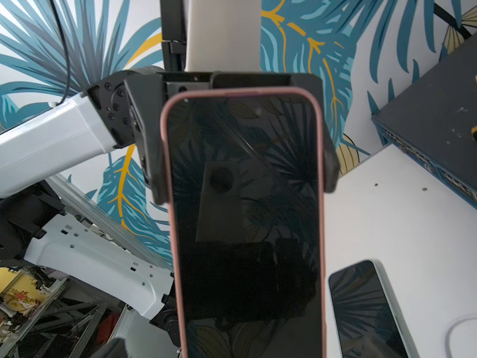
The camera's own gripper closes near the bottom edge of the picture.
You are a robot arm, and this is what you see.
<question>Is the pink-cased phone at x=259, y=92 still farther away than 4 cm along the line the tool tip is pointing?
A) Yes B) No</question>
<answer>A) Yes</answer>
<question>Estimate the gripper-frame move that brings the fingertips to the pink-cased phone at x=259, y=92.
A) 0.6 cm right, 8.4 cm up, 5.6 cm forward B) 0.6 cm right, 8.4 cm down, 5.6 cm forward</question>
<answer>A) 0.6 cm right, 8.4 cm up, 5.6 cm forward</answer>
